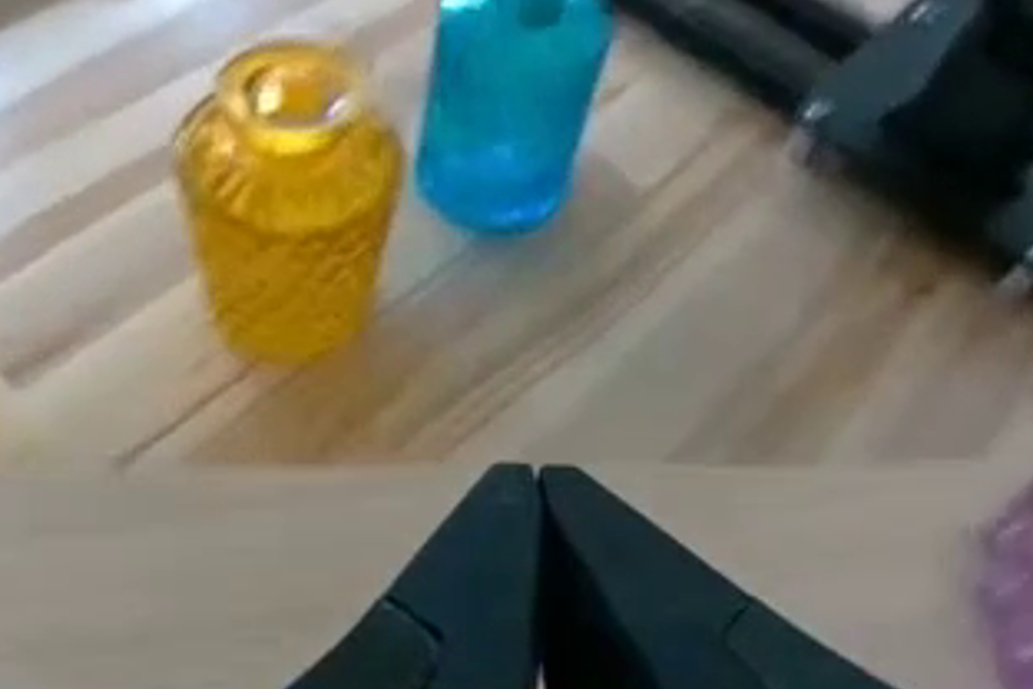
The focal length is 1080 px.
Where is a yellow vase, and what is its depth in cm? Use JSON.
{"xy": [289, 150], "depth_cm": 31.6}
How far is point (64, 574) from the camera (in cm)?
17.6
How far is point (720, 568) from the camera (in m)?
0.192
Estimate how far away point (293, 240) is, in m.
0.330
